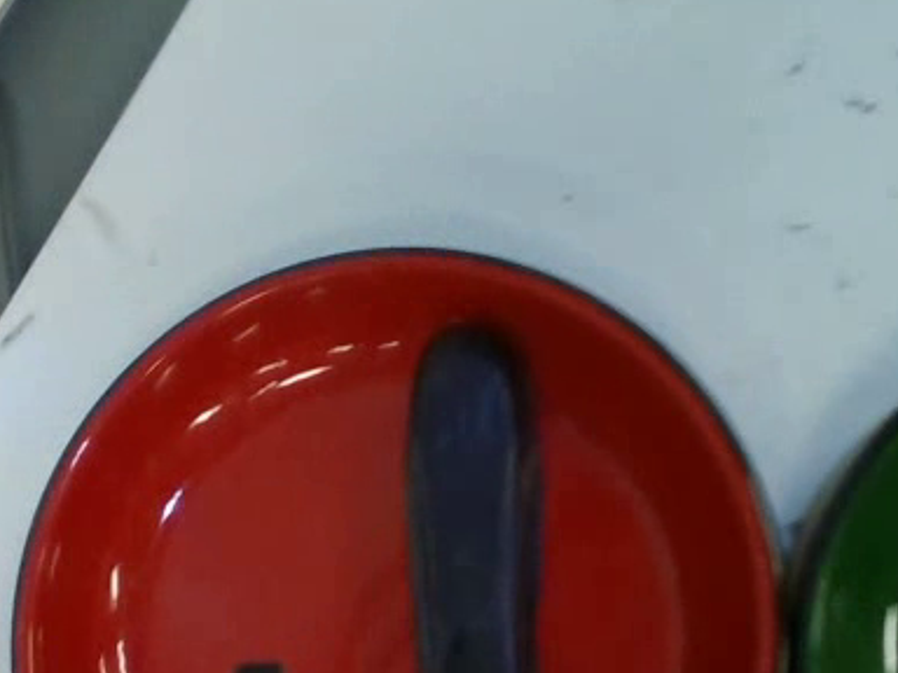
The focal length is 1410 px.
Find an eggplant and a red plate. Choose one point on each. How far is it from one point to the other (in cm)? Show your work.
Eggplant: at (475, 550), depth: about 43.2 cm
Red plate: at (216, 550), depth: about 49.1 cm
Offset across the image: about 8.5 cm
Depth offset = 49.1 - 43.2 = 5.9 cm
Total distance = sqrt(offset across the image^2 + depth offset^2) = sqrt(8.5^2 + 5.9^2) = 10.3 cm
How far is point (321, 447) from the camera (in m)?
0.493
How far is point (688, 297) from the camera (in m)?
0.478
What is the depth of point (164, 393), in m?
0.489
